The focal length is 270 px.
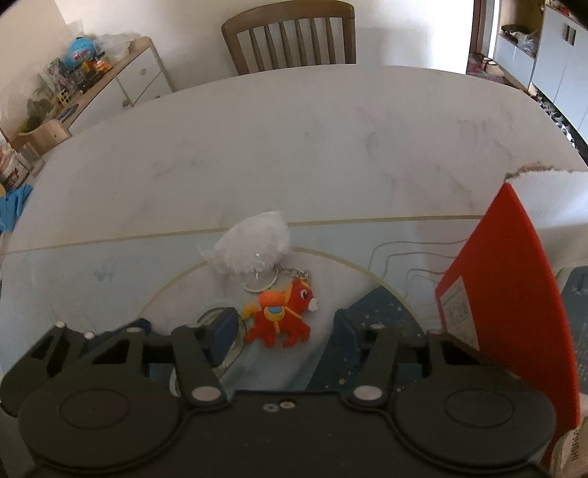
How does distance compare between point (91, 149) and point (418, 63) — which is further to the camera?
point (418, 63)

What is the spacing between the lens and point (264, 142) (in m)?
0.28

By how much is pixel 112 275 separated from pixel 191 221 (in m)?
0.10

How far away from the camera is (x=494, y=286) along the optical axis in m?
0.09

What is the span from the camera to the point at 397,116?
0.869ft

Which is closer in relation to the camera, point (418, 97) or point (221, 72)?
point (418, 97)

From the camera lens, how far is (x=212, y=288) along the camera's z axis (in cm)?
20.3

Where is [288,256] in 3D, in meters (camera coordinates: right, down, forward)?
(0.001, 0.004, 0.204)

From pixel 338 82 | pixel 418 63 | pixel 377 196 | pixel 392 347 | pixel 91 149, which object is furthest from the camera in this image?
pixel 418 63

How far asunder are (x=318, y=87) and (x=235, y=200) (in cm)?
20.7

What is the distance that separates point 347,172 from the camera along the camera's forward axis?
0.23 metres

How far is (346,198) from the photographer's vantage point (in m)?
0.22

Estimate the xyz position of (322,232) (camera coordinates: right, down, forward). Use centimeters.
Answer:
(2.6, -1.5, 20.9)

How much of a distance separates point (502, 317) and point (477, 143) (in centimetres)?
23.5

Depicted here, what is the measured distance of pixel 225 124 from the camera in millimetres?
309

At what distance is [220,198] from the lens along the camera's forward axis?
0.811 feet

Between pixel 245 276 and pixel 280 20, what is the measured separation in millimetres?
940

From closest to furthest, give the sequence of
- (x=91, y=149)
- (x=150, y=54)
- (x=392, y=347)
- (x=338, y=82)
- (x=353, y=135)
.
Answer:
(x=392, y=347) → (x=353, y=135) → (x=338, y=82) → (x=91, y=149) → (x=150, y=54)

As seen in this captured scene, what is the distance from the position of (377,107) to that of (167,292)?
29.4 cm

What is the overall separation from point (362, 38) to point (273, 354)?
3.663ft

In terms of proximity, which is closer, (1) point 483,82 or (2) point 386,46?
(1) point 483,82

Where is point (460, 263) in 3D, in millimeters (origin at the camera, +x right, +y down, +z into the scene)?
(92, 7, 125)

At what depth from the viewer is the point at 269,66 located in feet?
2.82
